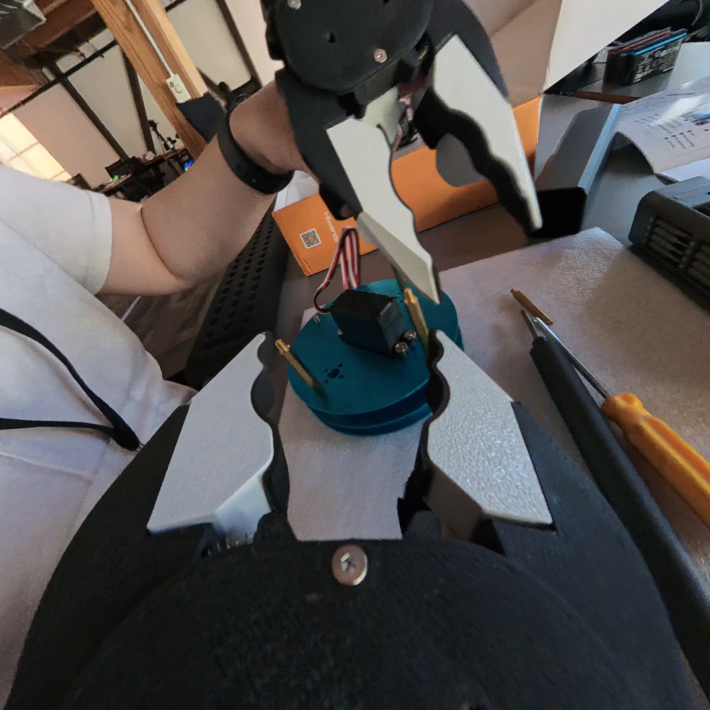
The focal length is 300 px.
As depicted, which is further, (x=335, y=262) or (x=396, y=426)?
(x=335, y=262)

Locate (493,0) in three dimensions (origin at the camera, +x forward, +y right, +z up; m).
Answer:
(0.458, 0.212, 0.541)

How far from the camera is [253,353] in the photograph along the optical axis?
112 millimetres

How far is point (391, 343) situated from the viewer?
0.578 ft

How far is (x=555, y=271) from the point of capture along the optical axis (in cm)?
24.0

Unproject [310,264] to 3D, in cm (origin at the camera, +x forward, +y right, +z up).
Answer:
(37.6, -5.5, 11.4)

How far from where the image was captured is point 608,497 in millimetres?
127

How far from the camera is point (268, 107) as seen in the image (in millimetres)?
206

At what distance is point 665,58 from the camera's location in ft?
1.356

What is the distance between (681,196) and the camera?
0.194 m

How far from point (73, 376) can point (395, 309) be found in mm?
244

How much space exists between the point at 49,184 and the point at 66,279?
102 millimetres

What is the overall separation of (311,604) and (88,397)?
0.283 m

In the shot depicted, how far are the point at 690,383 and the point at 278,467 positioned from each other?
20.7 cm

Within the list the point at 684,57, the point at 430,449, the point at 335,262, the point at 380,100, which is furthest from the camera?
the point at 684,57

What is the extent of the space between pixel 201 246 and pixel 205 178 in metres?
0.071

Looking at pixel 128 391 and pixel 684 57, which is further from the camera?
pixel 684 57

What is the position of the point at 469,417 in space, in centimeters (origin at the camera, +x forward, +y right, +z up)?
(8.4, 3.2, -1.7)

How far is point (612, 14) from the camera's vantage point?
25.6 centimetres

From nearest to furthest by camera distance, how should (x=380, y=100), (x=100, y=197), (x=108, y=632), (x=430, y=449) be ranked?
(x=108, y=632) → (x=430, y=449) → (x=380, y=100) → (x=100, y=197)

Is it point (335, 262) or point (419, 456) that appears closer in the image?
point (419, 456)

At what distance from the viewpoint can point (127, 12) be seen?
1695mm

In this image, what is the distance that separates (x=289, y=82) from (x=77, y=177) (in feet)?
21.123
